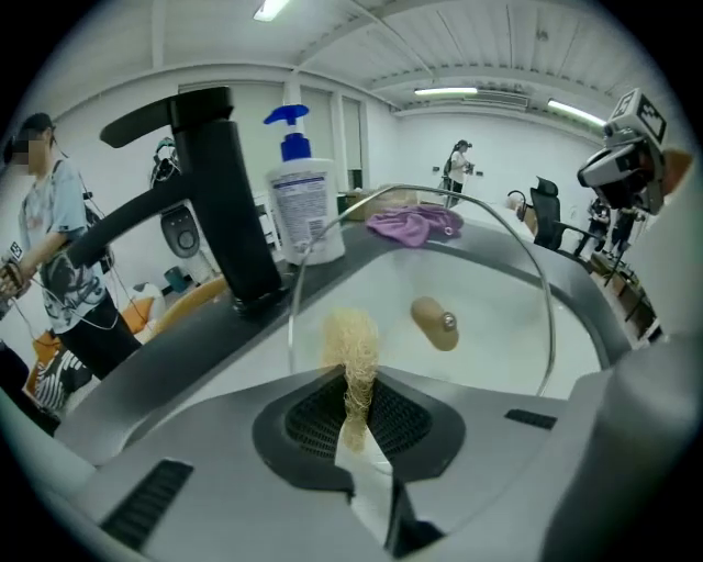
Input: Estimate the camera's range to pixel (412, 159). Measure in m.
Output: About 3.76 m
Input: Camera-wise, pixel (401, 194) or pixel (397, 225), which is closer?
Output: Pixel (397, 225)
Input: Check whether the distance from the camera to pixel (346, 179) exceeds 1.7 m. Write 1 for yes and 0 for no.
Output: 1
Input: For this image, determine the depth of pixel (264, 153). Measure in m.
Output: About 1.96 m
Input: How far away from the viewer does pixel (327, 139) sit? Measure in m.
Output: About 2.59 m
